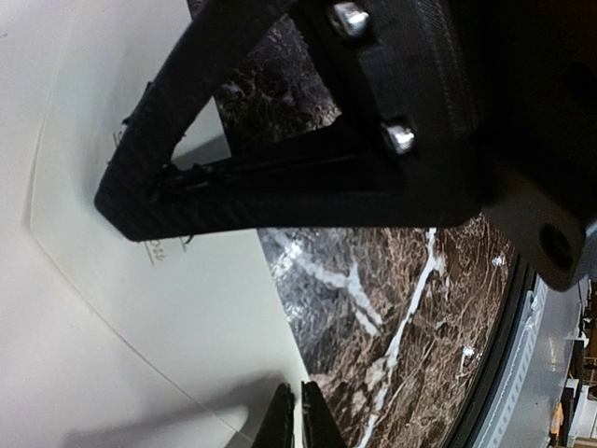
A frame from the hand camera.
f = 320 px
Query: Report the depth value at the surface at column 561, row 330.
Result: Somewhere near 35.4 centimeters.
Query: Which one is less deep in the scene, the surface at column 282, row 273 or the surface at column 464, row 277?
Result: The surface at column 282, row 273 sits closer.
Query: Checking: how far is the surface at column 322, row 243 from my camera right now?
Result: Roughly 11.0 centimeters from the viewpoint.
Query: Camera distance of the surface at column 196, row 378?
Result: Roughly 8.0 centimeters from the viewpoint.
Query: what depth is the surface at column 99, row 410 at
Result: 6.4 centimeters, roughly.
Query: Calculate the distance from the surface at column 99, row 410 to the surface at column 561, row 330.
Result: roughly 56.5 centimeters
